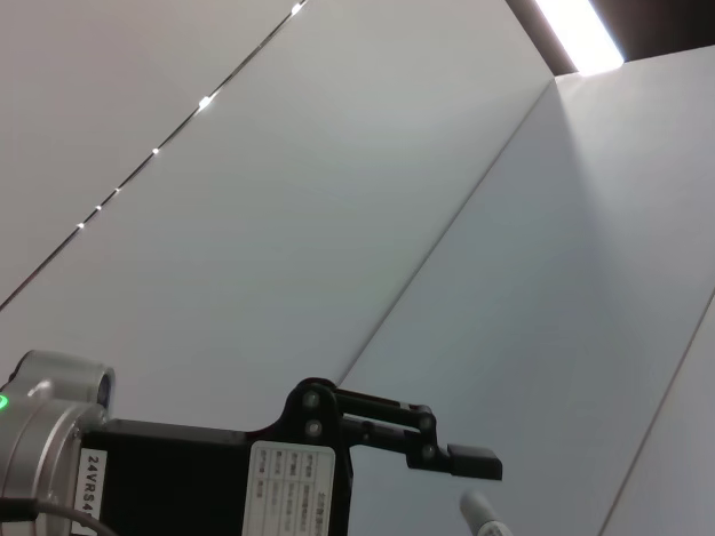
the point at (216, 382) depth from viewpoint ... 0.804 meters
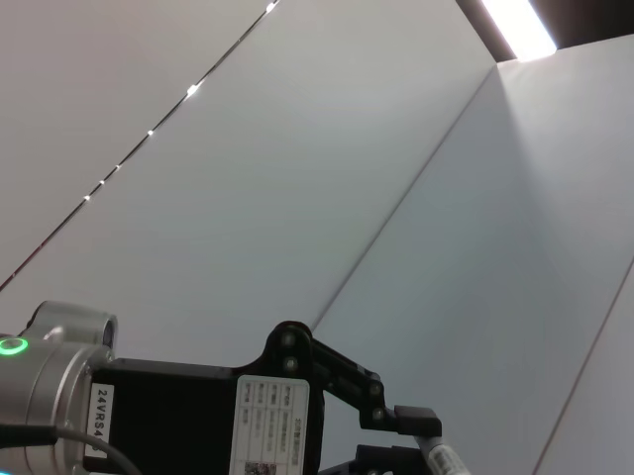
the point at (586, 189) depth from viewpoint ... 0.743 meters
